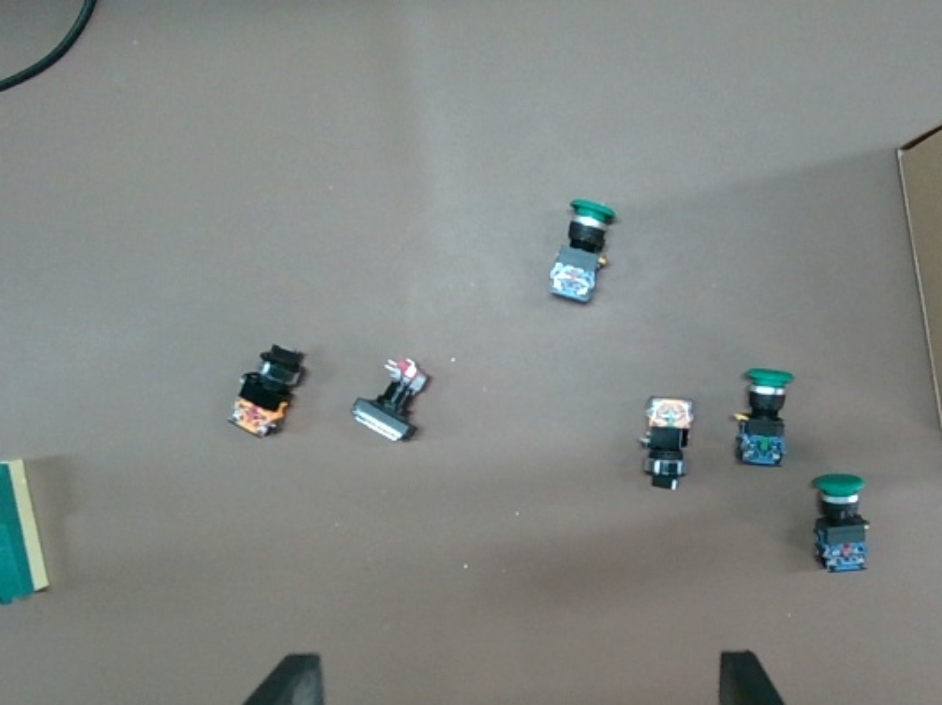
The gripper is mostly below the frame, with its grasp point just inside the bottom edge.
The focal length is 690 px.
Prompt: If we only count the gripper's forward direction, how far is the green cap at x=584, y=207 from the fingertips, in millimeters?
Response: 403

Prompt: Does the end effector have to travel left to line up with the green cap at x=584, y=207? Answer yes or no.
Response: No

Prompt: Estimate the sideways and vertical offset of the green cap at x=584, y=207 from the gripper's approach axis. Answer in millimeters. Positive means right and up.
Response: [31, 188]

